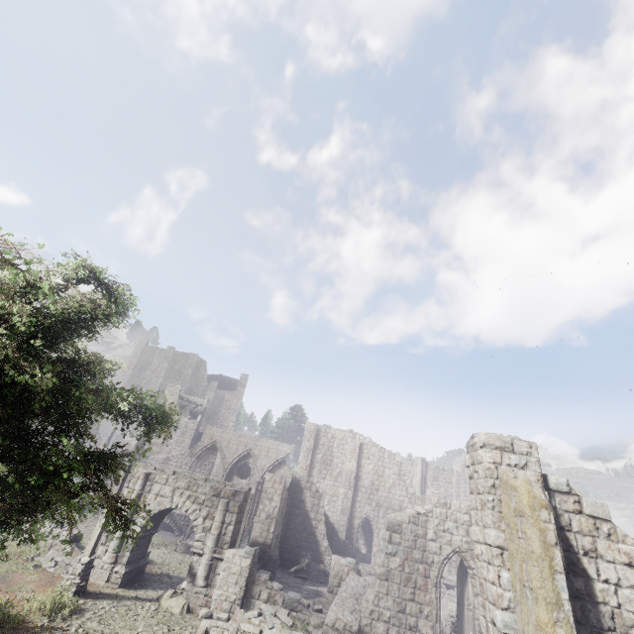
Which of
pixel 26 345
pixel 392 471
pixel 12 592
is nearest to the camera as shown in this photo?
pixel 26 345

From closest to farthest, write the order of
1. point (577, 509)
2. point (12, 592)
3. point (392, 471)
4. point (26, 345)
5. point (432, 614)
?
point (26, 345), point (577, 509), point (12, 592), point (432, 614), point (392, 471)

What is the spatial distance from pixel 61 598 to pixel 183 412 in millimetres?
45412

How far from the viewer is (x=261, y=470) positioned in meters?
34.7

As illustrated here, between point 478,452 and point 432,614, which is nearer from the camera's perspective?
point 478,452

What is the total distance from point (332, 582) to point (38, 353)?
19.3 m

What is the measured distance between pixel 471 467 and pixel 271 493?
49.3ft

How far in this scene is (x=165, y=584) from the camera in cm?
1630

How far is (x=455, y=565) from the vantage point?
25141 millimetres

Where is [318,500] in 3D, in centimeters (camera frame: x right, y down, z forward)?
(12, 1432, 2470)

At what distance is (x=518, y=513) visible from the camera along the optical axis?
6875 millimetres

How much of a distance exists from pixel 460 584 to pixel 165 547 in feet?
64.5

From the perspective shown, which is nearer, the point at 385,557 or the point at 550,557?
the point at 550,557

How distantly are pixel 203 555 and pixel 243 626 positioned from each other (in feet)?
11.4

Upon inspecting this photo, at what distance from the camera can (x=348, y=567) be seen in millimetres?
18047

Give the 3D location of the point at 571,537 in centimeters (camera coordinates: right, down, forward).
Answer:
(595, 516, 743)

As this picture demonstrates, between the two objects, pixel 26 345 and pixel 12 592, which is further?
pixel 12 592

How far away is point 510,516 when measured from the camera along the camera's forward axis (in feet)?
23.9

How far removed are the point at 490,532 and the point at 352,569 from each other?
46.6 ft

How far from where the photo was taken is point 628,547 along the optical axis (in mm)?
7246

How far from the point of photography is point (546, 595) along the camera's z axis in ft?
19.7

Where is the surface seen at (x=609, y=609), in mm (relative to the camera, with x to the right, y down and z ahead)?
(6255, 6255, 6773)

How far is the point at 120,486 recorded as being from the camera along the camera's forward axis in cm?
1453
